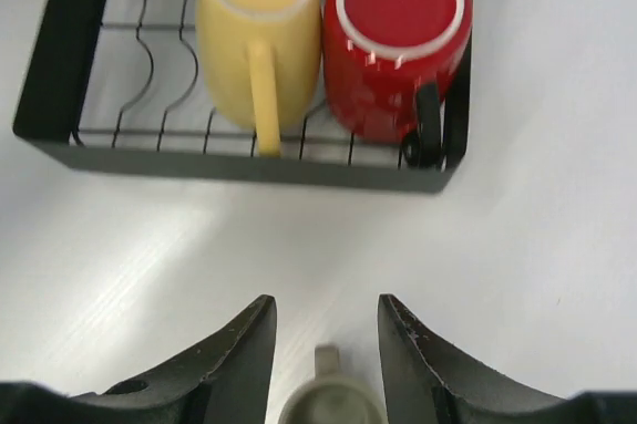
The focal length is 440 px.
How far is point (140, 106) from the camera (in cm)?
33.2
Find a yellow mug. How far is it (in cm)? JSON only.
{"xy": [259, 20], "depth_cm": 21.8}
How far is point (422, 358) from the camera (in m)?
0.090
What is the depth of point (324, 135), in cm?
31.8
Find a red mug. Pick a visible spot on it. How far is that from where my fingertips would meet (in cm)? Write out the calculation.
Where the fingertips would meet: pixel (325, 301), depth ~ 14.9 cm
Red mug: pixel (397, 28), depth ~ 23.3 cm
Ahead = object depth - fingertip depth = 23.3 - 14.9 = 8.4 cm
Right of the fingertips ~ 3.6 cm
Down from the fingertips ~ -13.6 cm
Distance = sqrt(ahead**2 + right**2 + down**2) = sqrt(8.4**2 + 3.6**2 + (-13.6)**2) = 16.4 cm
